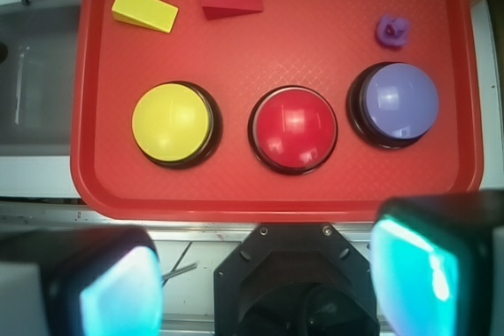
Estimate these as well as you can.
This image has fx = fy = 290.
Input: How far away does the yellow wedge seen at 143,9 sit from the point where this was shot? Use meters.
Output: Looks like 0.286 meters.
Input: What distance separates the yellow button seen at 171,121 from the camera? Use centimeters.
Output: It's 25.7 centimeters away.
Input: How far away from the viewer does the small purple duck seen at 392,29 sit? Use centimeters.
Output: It's roughly 28.5 centimeters from the lens.
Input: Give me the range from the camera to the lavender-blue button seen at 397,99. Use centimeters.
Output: 26.4 centimeters from the camera.
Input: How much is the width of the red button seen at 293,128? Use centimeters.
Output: Roughly 7.8 centimeters.
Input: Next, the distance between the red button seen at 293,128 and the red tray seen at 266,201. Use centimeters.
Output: 7.9 centimeters or so.
